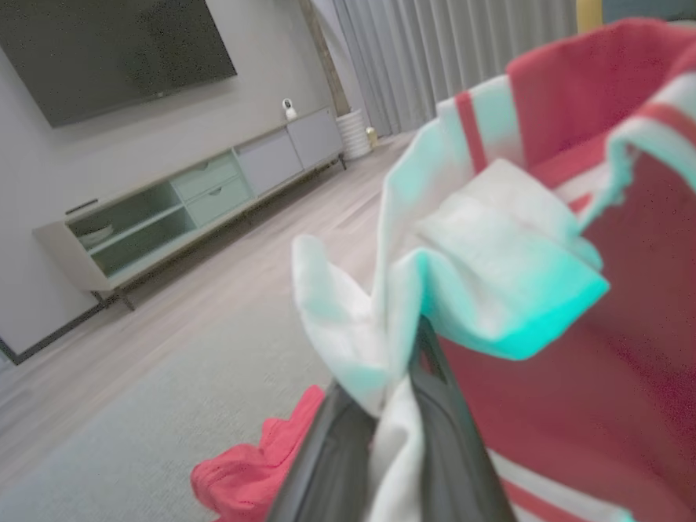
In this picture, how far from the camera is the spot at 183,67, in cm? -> 253.0 centimeters
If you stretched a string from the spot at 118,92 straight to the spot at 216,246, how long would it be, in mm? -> 945 millimeters
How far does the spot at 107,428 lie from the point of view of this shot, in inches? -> 15.9 inches
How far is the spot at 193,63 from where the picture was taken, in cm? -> 257.9 centimeters
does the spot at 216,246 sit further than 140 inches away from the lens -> no
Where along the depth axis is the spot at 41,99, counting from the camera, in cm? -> 198.7 centimeters
